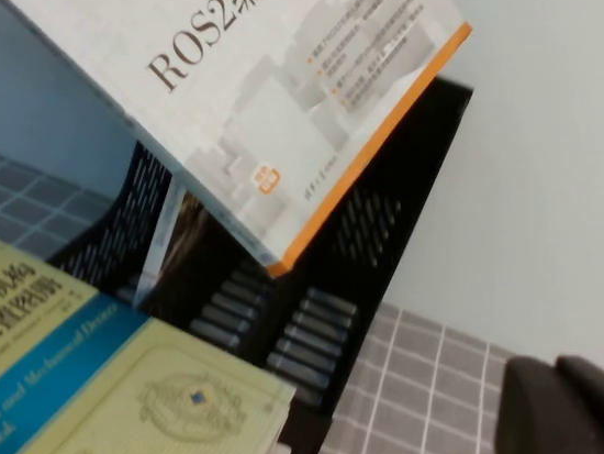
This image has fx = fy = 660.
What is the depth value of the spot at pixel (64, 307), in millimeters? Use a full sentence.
The distance between the lens and the spot at pixel (64, 307) is 440 millimeters.
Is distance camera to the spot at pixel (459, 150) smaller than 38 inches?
yes
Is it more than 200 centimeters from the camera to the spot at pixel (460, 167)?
no
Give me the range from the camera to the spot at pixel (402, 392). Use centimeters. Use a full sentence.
The distance from the camera to the spot at pixel (402, 392) is 62.5 centimeters.
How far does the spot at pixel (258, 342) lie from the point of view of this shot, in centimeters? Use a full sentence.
From where the picture was taken, the spot at pixel (258, 342) is about 53.6 centimeters away.
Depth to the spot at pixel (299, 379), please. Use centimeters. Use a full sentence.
The spot at pixel (299, 379) lies at roughly 60.4 centimeters from the camera.
